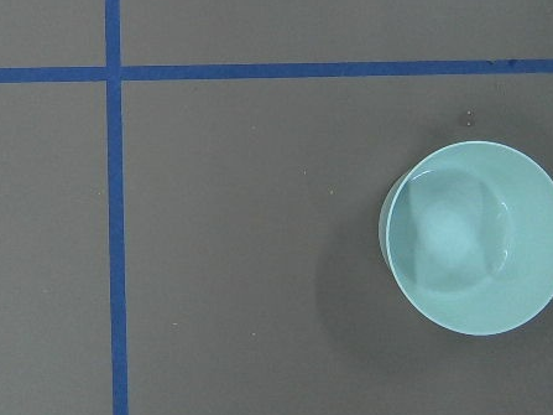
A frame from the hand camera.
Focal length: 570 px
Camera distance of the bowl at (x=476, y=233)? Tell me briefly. The distance between the lens and the bowl at (x=476, y=233) is 40.5 centimeters.
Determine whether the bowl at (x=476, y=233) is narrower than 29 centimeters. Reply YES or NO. YES
